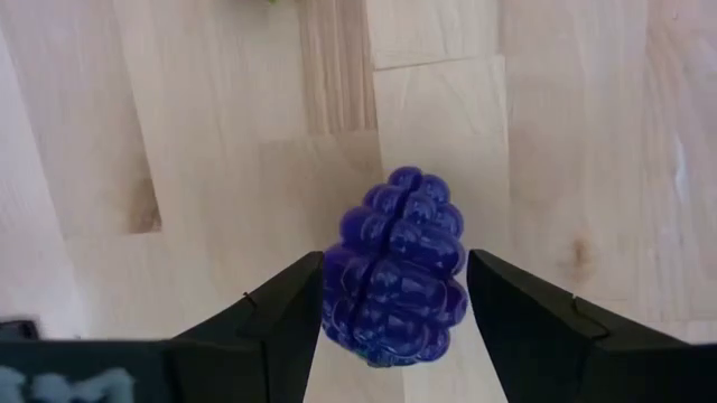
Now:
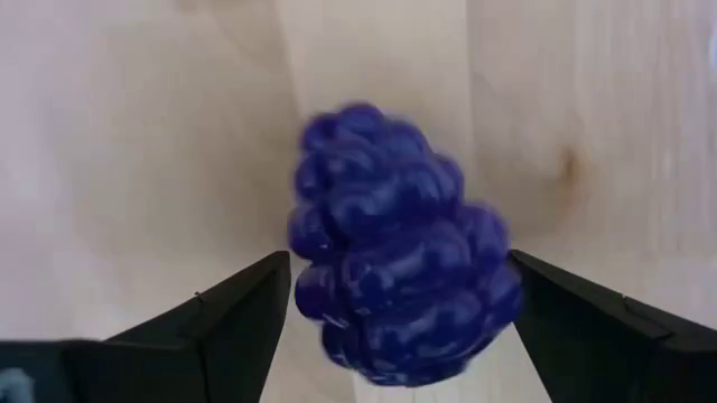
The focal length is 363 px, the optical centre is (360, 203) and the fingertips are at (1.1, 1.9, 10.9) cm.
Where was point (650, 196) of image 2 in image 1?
[639, 278]
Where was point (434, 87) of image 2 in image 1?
[485, 195]
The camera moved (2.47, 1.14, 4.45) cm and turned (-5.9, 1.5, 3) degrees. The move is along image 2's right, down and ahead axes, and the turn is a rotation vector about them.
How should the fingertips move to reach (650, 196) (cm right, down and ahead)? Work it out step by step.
Same point in image 1: (639, 278)
Lens distortion: small
With the camera's turn undone = (639, 278) rotated by (5.9, -1.5, -3) degrees = (623, 225)
Disparity in y = 225 − 196 = 29 px
Pixels from centre = 225 − 203 = 22 px
Depth = (focal length × move down − pixels from centre × move ahead) / disparity = (363 × 1.14 − 22 × 4.45) / 29 = (413.82 − 97.9) / 29 = 315.92 / 29 = 10.9 cm
Right of the camera = (x − centre x) × depth / focal length = (650 − 360) × 10.9 / 363 = 8.7 cm
Down from the camera = (y − centre y) × depth / focal length = (196 − 203) × 10.9 / 363 = -0.2 cm
Offset = (right, down, depth) − fingertips = (8.7, -0.2, 10.9) − (1.1, 1.9, 10.9) = (7.6, -2.1, 0.0) cm
If I closed now, would that point be between the fingertips? no
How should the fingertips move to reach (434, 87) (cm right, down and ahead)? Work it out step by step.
Same point in image 1: (485, 195)
Lens distortion: small
With the camera's turn undone = (485, 195) rotated by (5.9, -1.5, -3) degrees = (474, 151)
Disparity in y = 151 − 87 = 64 px
Pixels from centre = 151 − 203 = -52 px
Depth = (focal length × move down − pixels from centre × move ahead) / disparity = (363 × 1.14 − (-52) × 4.45) / 64 = (413.82 − (-231.4)) / 64 = 645.22 / 64 = 10.1 cm
Right of the camera = (x − centre x) × depth / focal length = (434 − 360) × 10.1 / 363 = 2.1 cm
Down from the camera = (y − centre y) × depth / focal length = (87 − 203) × 10.1 / 363 = -3.2 cm
Offset = (right, down, depth) − fingertips = (2.1, -3.2, 10.1) − (1.1, 1.9, 10.9) = (1.0, -5.1, -0.8) cm
If I closed now, would that point be between the fingertips? no
